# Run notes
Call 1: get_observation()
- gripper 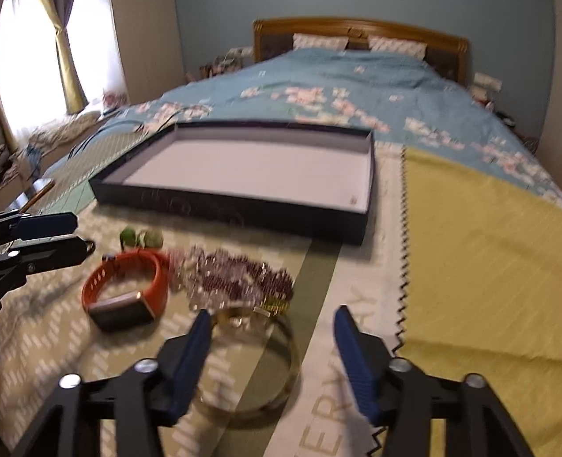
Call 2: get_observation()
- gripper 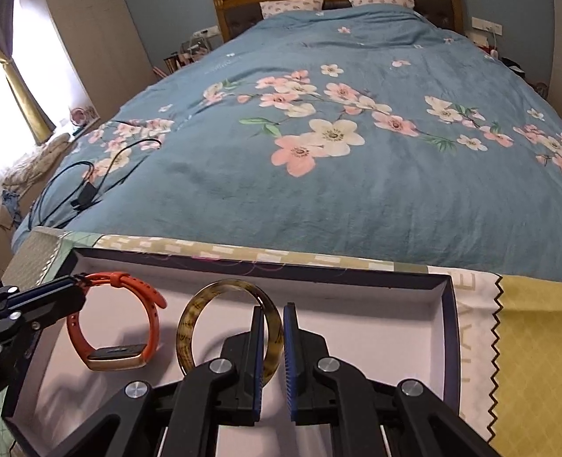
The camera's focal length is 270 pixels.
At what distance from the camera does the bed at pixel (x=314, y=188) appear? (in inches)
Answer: 13.0
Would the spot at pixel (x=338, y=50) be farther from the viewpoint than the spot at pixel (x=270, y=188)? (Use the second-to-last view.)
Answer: Yes.
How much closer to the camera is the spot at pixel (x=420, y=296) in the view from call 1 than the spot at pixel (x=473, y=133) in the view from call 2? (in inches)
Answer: 9.6
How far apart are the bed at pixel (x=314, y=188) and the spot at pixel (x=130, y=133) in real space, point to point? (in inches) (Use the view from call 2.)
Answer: 28.8
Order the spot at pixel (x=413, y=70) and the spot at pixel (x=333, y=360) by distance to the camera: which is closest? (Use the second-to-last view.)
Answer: spot at pixel (x=333, y=360)
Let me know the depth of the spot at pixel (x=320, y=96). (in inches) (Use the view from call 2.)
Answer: 19.7
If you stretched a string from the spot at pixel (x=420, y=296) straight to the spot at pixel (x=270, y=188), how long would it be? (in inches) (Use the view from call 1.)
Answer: 6.7
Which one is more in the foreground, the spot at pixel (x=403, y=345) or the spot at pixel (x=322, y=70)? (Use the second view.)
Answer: spot at pixel (x=403, y=345)
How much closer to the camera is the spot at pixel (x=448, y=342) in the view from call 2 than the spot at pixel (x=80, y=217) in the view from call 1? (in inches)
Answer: 5.8
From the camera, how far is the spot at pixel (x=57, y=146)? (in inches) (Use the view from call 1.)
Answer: 59.5
